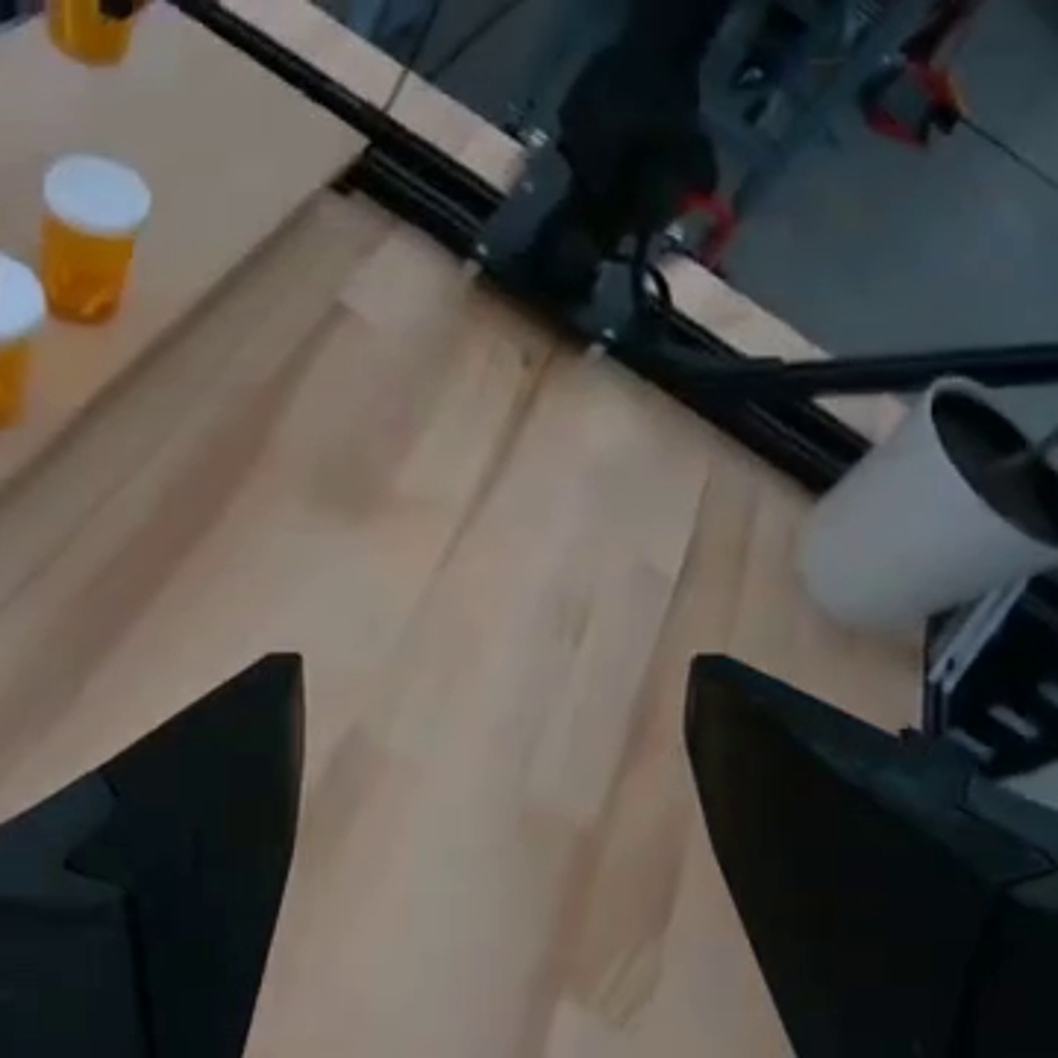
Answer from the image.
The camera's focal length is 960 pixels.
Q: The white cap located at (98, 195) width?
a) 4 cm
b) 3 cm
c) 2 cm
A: a)
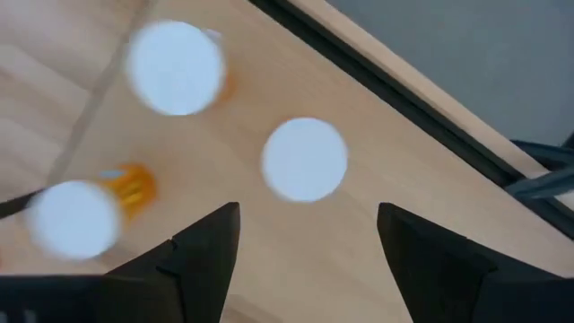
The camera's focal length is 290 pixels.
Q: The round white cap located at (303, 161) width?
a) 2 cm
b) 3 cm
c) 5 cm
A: c)
